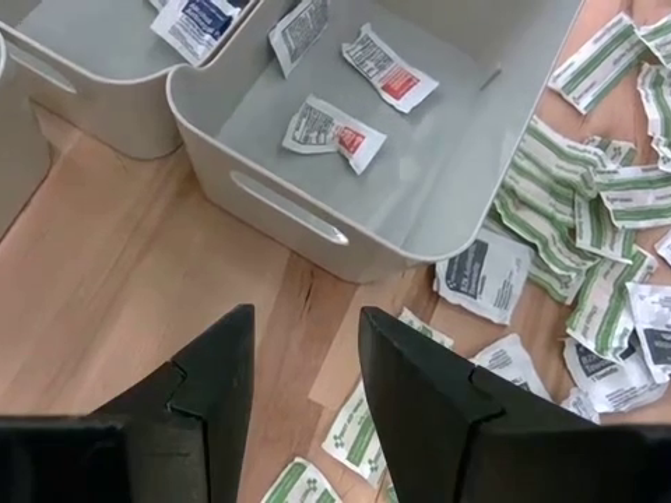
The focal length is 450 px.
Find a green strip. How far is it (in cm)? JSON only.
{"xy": [364, 439], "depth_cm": 22.3}
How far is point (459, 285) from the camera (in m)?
0.251
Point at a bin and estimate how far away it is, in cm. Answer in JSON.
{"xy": [453, 39], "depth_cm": 29.0}
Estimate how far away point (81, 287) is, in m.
0.232
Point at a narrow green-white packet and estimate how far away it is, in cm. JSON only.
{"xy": [652, 196], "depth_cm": 28.1}
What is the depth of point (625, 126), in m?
0.297
